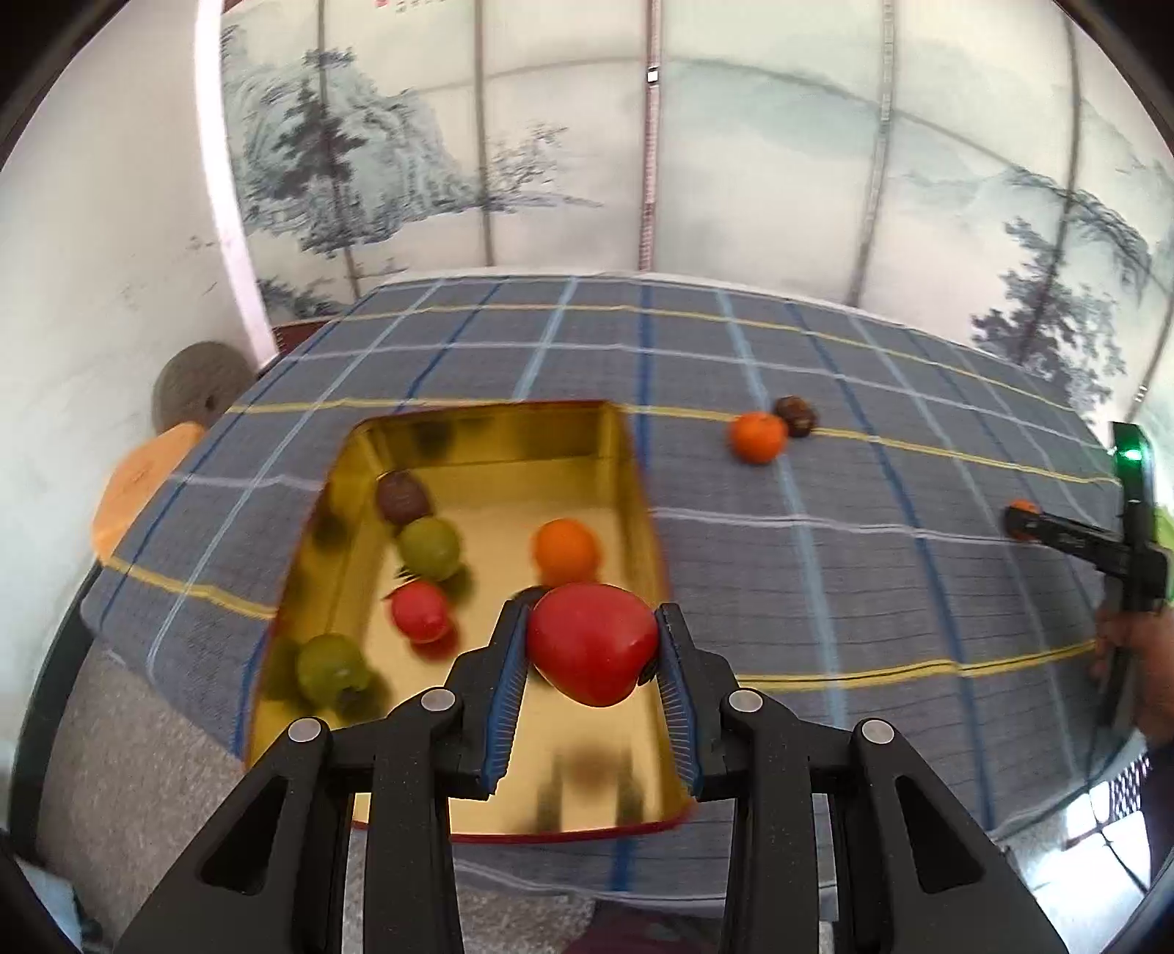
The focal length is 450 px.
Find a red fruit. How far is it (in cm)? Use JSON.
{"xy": [593, 634], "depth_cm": 10.0}
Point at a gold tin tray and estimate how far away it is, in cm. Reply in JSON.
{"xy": [499, 472], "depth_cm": 30.0}
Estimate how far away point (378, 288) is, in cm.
61.9
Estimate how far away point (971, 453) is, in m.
0.331
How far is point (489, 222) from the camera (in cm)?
105.2
